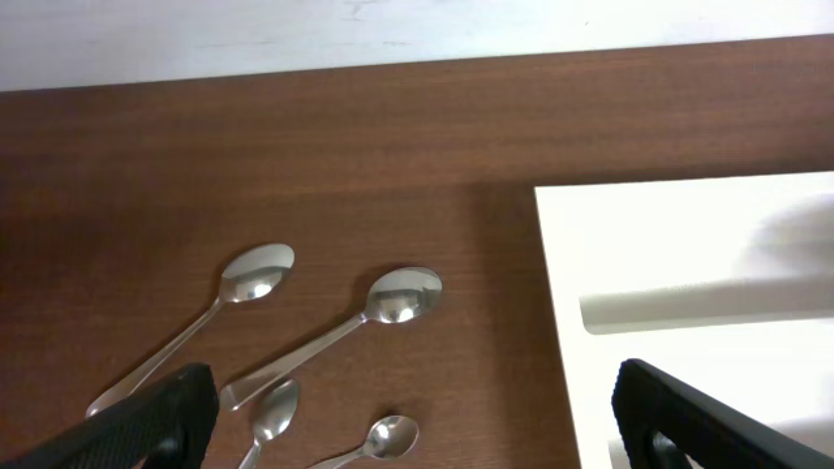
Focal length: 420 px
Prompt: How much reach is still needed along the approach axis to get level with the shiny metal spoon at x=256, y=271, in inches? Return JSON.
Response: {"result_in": 8.8}

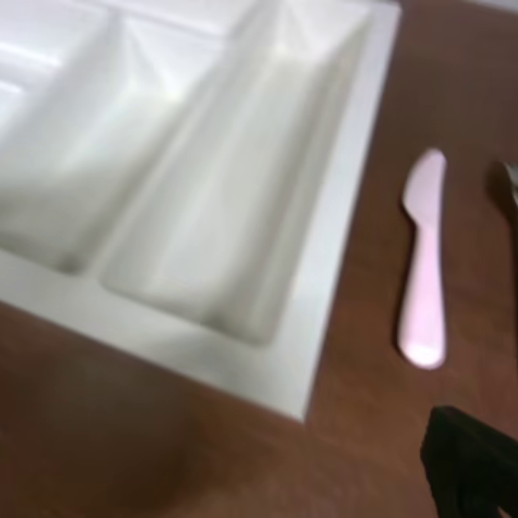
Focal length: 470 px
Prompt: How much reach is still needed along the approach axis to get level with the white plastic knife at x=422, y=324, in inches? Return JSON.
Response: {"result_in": 5.1}

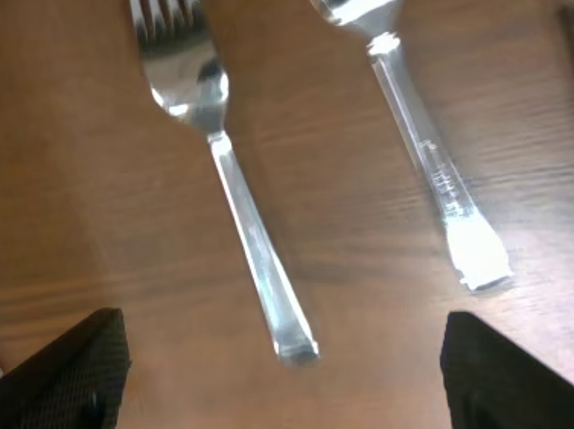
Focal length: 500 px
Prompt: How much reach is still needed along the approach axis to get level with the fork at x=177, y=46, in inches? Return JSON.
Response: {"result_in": 4.2}

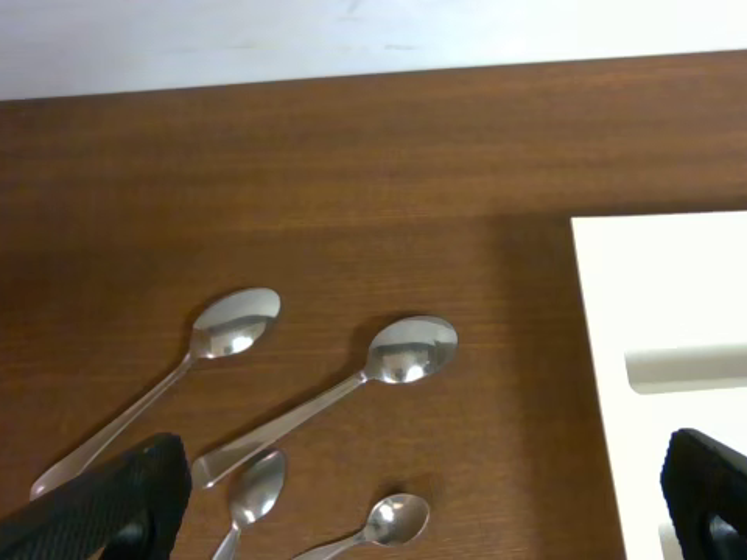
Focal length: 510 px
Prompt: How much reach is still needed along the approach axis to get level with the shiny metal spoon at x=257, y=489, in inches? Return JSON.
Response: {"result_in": 5.8}

